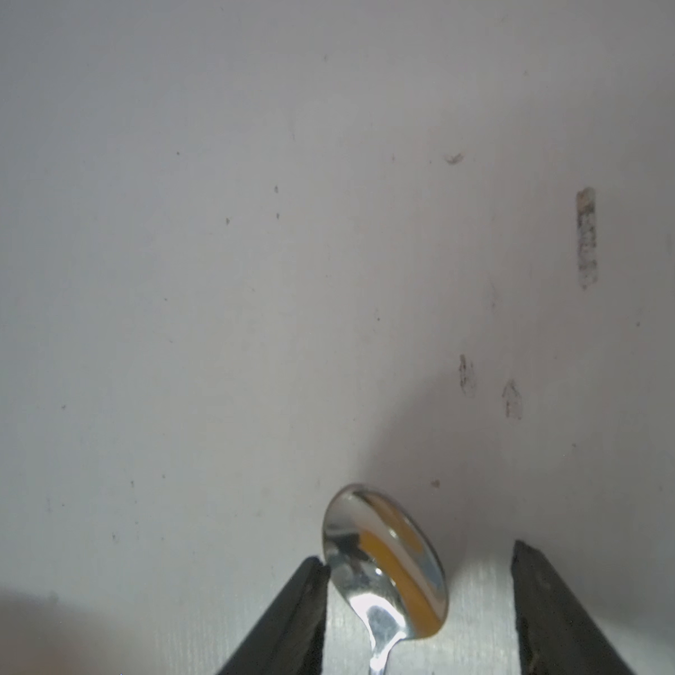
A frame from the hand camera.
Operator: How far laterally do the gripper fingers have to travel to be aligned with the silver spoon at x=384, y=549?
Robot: Left by 6 mm.
